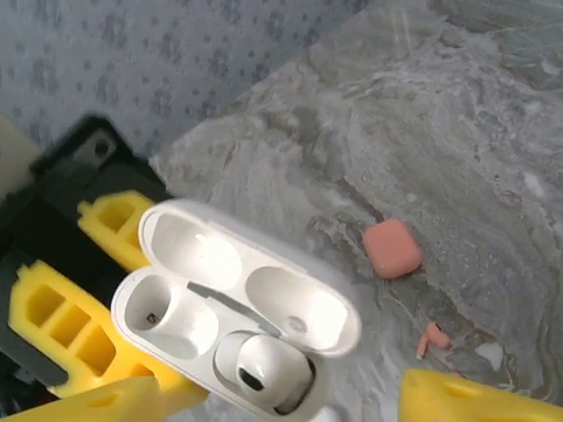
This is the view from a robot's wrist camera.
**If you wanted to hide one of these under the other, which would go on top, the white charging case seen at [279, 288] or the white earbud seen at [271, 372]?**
the white charging case

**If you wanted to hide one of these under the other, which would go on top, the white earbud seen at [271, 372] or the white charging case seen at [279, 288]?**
the white charging case

